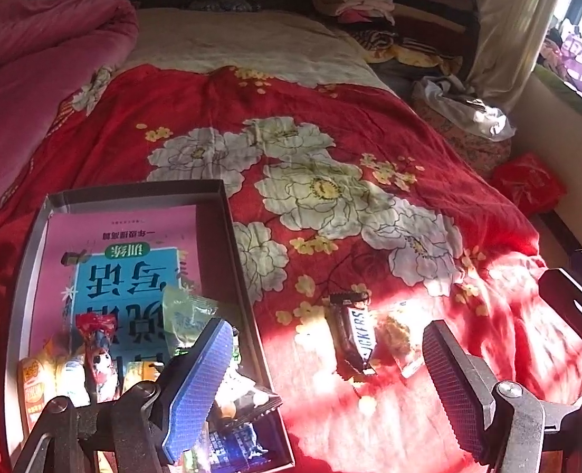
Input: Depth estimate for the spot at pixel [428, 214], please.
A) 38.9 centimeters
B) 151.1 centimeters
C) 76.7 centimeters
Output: A) 38.9 centimeters
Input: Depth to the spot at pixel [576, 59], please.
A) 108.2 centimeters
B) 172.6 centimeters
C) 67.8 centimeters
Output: A) 108.2 centimeters
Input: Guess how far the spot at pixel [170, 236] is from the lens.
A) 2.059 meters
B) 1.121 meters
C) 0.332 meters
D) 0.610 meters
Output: C) 0.332 meters
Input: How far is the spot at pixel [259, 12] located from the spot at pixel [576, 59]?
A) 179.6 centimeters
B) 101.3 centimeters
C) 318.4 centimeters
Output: A) 179.6 centimeters
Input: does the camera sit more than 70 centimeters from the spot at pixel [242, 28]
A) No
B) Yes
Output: B) Yes
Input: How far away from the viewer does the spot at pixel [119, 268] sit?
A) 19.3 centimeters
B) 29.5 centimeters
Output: B) 29.5 centimeters
